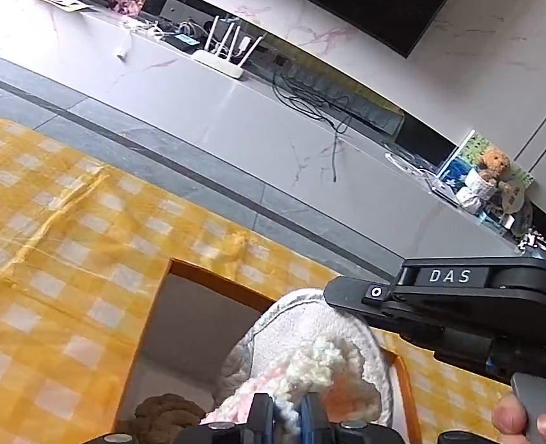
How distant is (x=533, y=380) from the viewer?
0.173 meters

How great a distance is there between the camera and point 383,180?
180.8 centimetres

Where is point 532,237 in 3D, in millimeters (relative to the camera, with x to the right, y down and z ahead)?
(1188, 40, 1969)

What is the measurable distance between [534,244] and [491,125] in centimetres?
57.0

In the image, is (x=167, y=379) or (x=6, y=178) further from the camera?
(x=6, y=178)

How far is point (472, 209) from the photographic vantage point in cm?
192.7

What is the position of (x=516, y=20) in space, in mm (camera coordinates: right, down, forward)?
(984, -873, 1679)

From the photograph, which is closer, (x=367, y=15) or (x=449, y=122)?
(x=367, y=15)

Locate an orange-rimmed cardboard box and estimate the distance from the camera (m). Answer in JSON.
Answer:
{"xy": [188, 269], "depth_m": 0.348}

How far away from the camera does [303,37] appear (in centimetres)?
183.4

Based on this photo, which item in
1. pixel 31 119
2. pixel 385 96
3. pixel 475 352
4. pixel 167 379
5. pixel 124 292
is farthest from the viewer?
pixel 385 96

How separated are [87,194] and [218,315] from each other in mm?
283

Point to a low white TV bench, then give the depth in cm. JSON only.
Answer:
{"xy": [210, 109], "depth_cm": 173.6}

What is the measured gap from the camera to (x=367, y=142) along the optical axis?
1.848 metres

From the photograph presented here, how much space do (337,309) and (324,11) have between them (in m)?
1.765

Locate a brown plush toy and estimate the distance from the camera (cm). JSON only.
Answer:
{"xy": [169, 411], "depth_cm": 30.9}

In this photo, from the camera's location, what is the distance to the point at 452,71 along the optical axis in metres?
1.823

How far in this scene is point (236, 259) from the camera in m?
0.593

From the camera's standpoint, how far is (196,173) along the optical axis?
1648mm

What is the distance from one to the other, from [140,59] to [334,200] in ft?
3.008
